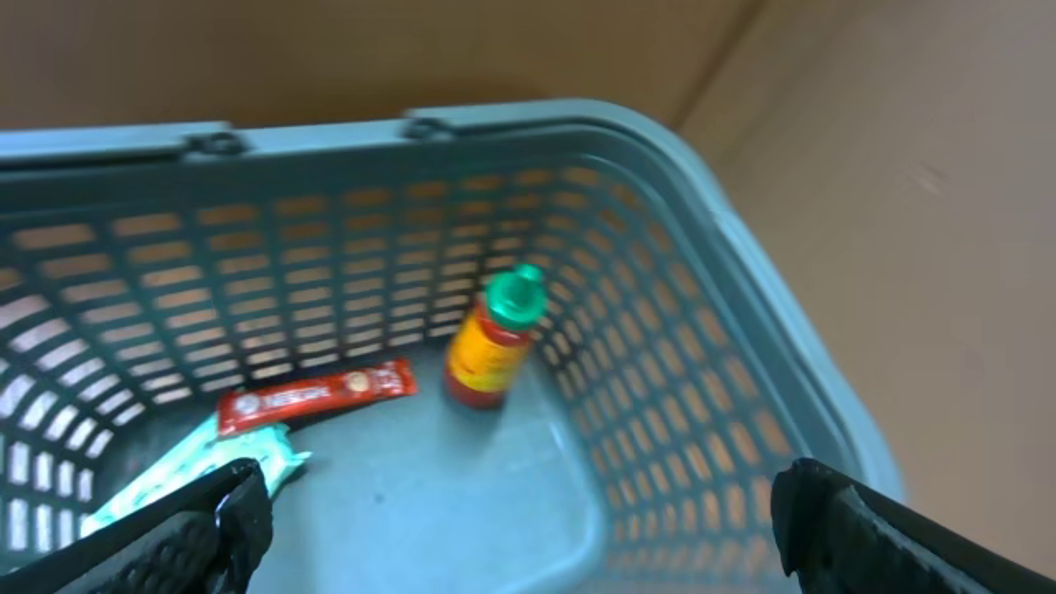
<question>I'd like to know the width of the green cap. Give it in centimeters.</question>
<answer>4 centimetres</answer>
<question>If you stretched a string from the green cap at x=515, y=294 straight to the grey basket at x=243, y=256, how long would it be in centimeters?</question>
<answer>16 centimetres</answer>
